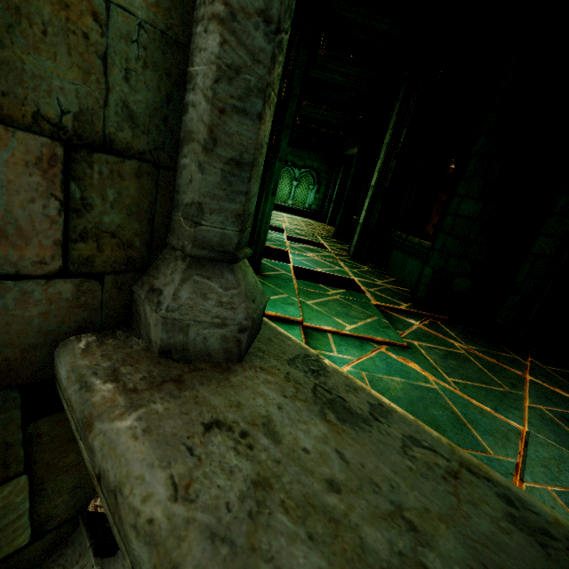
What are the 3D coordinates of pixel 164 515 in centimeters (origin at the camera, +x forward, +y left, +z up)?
(47, 20, -38)

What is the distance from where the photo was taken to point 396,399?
1.98 meters

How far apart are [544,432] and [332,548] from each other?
8.05ft

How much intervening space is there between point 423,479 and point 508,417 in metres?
2.04

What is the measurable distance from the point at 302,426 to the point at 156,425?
339 millimetres

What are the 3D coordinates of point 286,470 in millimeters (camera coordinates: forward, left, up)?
(588, -5, -385)

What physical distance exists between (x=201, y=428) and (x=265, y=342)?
0.44m

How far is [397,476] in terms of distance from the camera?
25.2 inches

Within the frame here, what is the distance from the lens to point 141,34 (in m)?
0.68

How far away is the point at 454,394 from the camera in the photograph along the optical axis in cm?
224

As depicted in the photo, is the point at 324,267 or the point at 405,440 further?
the point at 324,267

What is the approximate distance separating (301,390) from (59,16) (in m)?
1.03

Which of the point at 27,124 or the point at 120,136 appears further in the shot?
the point at 120,136

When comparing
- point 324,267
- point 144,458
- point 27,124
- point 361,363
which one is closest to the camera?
point 144,458

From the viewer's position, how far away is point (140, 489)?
50 centimetres

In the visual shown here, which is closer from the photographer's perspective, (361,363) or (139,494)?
(139,494)

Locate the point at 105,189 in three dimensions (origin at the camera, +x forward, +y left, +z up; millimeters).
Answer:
(748, 471, 249)

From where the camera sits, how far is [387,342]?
277cm

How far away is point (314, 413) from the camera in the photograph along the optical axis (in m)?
0.76

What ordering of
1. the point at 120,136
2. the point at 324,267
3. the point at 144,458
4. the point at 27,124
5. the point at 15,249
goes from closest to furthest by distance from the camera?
the point at 144,458 → the point at 27,124 → the point at 15,249 → the point at 120,136 → the point at 324,267

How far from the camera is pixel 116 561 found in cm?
97

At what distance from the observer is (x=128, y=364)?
30.4 inches

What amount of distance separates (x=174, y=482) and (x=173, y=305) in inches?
16.8
